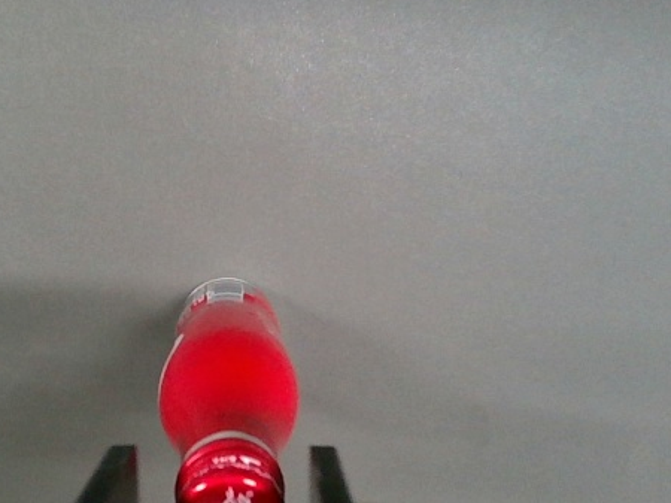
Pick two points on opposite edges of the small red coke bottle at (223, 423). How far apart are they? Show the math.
True size: about 4.2 cm
Opposite edges: (161, 423), (295, 423)
Size in the image = 295 - 161 = 134 px
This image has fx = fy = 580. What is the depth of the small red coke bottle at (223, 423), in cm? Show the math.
Depth = focal length * true size / size in the image = 580 * 4.2 / 134 = 18.2 cm
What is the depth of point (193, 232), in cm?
29.2
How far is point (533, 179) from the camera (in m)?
0.297
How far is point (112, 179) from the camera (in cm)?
28.6
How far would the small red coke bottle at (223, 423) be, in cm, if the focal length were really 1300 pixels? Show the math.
Depth = focal length * true size / size in the image = 1300 * 4.2 / 134 = 40.7 cm
